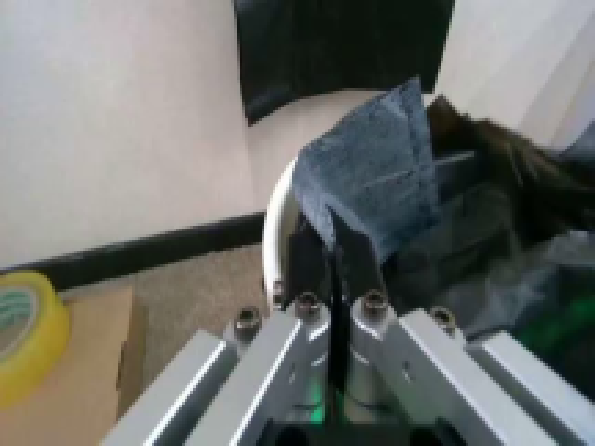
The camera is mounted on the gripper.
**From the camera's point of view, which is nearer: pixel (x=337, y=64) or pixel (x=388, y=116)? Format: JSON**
{"estimate": "pixel (x=388, y=116)"}

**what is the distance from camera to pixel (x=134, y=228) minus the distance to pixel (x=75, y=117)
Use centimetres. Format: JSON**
{"estimate_cm": 10.5}

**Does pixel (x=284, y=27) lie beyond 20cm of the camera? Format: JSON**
{"estimate": true}

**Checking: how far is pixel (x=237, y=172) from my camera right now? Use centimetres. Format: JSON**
{"estimate_cm": 49.1}

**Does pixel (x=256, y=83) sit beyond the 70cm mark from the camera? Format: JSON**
{"estimate": false}

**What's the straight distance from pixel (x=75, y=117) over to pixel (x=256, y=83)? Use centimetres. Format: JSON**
{"estimate_cm": 23.7}

